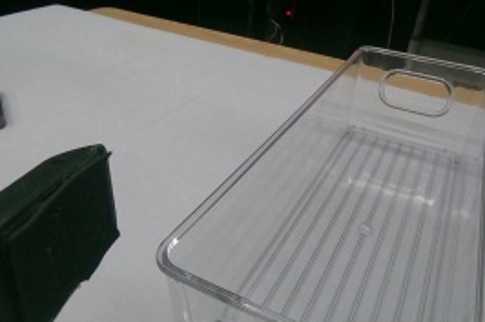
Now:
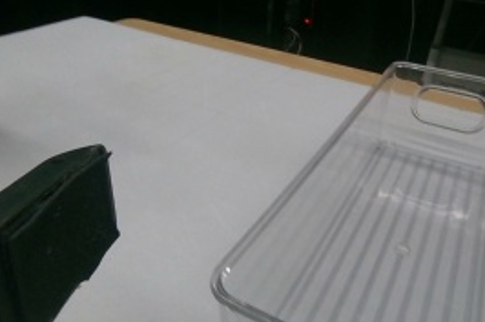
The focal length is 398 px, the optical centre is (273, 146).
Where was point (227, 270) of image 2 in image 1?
[174, 241]
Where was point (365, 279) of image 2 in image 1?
[327, 258]
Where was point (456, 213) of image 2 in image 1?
[420, 195]
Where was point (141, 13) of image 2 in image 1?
[116, 2]
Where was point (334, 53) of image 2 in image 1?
[316, 45]
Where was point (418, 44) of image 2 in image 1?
[398, 36]
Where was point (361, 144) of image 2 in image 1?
[328, 128]
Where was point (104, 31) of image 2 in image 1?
[76, 20]
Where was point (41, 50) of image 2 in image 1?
[8, 37]
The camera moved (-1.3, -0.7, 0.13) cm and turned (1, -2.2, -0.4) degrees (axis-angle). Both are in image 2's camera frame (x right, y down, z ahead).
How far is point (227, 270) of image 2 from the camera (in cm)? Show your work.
Same point in image 1: (174, 241)
Lens distortion: small
Corrected for the turn = (174, 241) rotated by (-1, 2.2, 0.4) degrees = (189, 247)
Parallax in x = 189 - 227 = -38 px
Pixels from centre = 189 - 273 = -84 px
Depth = (focal length × move right - pixels from centre × move ahead) / parallax = (398 × (-1.3) - (-84) × 0.13) / (-38) = (-517.4 - (-10.92)) / (-38) = -506.48 / (-38) = 13.3 cm
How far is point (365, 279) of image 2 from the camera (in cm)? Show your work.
Same point in image 1: (327, 258)
Lens distortion: small
Corrected for the turn = (327, 258) rotated by (-1, 2.2, 0.4) degrees = (342, 267)
Parallax in x = 342 - 365 = -23 px
Pixels from centre = 342 - 273 = 69 px
Depth = (focal length × move right - pixels from centre × move ahead) / parallax = (398 × (-1.3) - 69 × 0.13) / (-23) = (-517.4 - 8.97) / (-23) = -526.37 / (-23) = 22.9 cm
